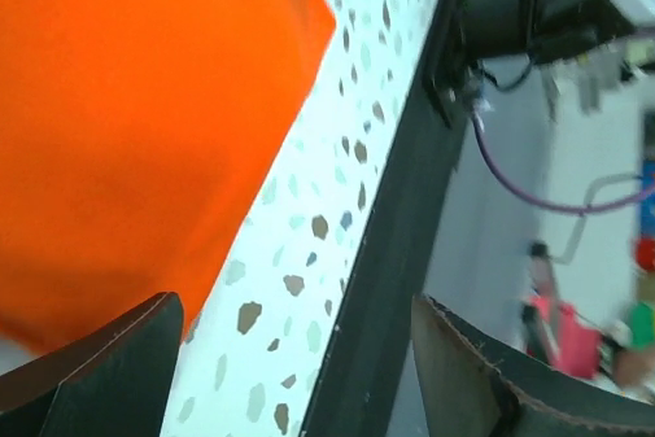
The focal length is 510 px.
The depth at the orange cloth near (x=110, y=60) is 172 millimeters.
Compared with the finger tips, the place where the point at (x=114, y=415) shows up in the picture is lower.
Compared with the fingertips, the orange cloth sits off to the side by 64 millimeters to the left.
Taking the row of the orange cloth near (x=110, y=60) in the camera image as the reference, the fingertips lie below it.
